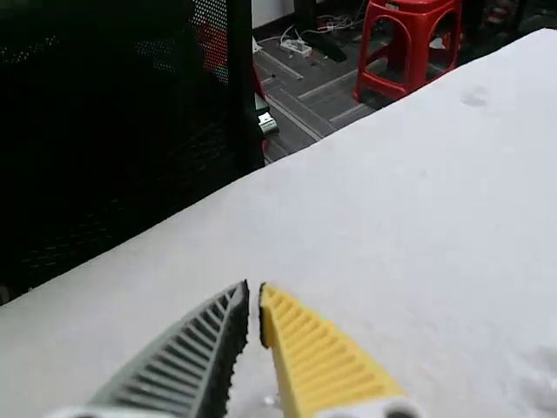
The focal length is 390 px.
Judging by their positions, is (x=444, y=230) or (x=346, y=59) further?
(x=346, y=59)

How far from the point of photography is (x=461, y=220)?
10.64 inches

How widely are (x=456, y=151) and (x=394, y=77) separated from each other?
1.315 meters

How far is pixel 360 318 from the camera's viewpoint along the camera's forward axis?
0.793 feet

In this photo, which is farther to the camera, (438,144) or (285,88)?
(285,88)

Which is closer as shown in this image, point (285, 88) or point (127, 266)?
point (127, 266)

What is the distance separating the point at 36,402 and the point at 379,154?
286 millimetres

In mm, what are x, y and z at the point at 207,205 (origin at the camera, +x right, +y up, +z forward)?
(-49, 0, 294)

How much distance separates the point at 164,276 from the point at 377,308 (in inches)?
5.61

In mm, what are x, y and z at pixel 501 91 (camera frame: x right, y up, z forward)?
(191, 96, 329)

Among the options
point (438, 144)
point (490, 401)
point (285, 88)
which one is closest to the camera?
point (490, 401)

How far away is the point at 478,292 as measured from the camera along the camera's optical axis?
0.244 m

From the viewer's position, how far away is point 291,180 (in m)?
0.299

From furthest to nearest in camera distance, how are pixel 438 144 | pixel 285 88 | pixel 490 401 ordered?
pixel 285 88 > pixel 438 144 > pixel 490 401

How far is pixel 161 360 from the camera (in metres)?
0.090

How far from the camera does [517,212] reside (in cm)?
27.0

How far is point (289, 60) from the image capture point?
1617 millimetres

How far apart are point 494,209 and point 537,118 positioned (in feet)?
0.322

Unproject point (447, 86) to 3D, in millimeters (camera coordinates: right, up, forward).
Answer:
(149, 102, 337)

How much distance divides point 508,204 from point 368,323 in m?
0.133

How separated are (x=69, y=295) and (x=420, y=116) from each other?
29.9 centimetres

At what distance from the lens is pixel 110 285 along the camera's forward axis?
0.275 m

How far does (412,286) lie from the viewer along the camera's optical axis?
0.249 m
